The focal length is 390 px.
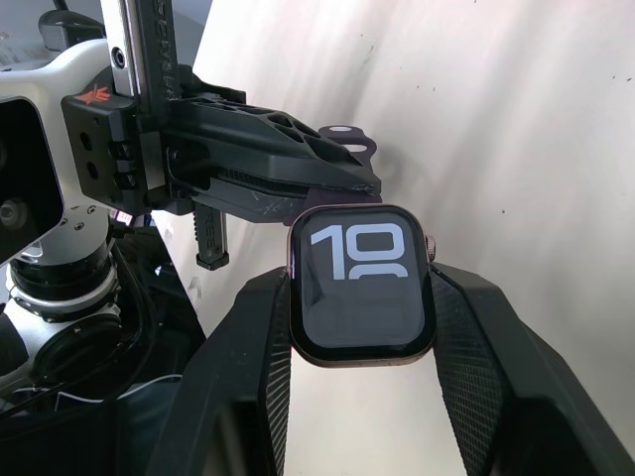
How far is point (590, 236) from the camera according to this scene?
0.103 metres

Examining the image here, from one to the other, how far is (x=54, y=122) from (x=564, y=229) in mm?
156

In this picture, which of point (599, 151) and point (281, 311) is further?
point (599, 151)

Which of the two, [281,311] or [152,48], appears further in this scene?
[152,48]

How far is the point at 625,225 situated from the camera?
9.7 centimetres

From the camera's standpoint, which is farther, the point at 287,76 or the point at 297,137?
the point at 287,76

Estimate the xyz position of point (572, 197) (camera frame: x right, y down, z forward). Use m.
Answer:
(0.073, -0.012, 0.109)

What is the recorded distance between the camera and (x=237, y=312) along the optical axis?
3.01 inches

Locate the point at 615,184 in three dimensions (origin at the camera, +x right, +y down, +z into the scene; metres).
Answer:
(0.079, -0.014, 0.101)

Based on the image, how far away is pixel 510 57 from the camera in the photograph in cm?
13.6

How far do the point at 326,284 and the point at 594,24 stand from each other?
0.112 metres

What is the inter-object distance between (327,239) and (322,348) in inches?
1.01

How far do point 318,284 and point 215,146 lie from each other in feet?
0.164

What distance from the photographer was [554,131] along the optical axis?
117mm

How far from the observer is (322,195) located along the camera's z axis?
107mm

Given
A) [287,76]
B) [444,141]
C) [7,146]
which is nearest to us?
[7,146]

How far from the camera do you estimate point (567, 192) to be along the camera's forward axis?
0.111 m

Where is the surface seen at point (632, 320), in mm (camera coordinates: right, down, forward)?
(76, 20, 92)

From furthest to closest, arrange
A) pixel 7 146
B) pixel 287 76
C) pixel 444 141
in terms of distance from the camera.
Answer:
pixel 287 76, pixel 444 141, pixel 7 146

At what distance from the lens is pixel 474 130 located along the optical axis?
0.467 ft

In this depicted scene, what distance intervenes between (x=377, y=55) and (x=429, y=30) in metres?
0.036

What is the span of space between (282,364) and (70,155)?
102 millimetres

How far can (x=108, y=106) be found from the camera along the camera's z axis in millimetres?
109
